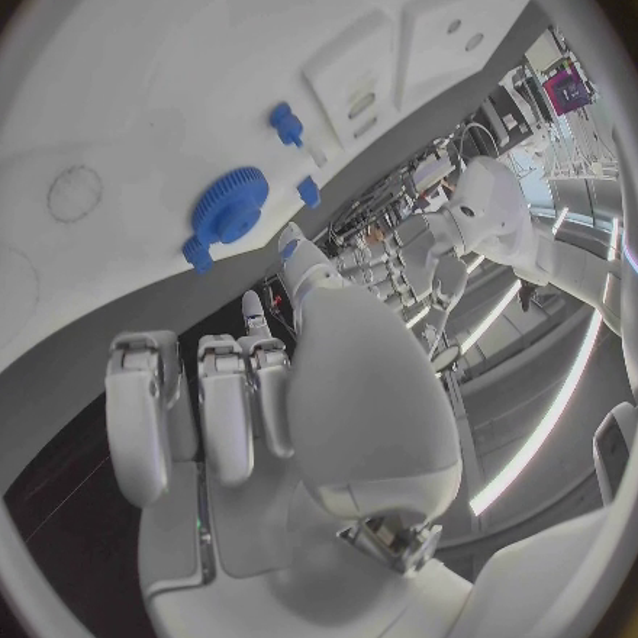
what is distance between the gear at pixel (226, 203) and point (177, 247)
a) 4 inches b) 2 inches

b) 2 inches

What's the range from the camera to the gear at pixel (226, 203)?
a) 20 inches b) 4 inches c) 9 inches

b) 4 inches

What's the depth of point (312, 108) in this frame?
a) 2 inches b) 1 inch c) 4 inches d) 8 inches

c) 4 inches

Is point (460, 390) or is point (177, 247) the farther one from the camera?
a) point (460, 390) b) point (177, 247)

a) point (460, 390)

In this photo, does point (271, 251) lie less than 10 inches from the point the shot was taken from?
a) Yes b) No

b) No

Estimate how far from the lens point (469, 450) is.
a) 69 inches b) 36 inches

a) 69 inches

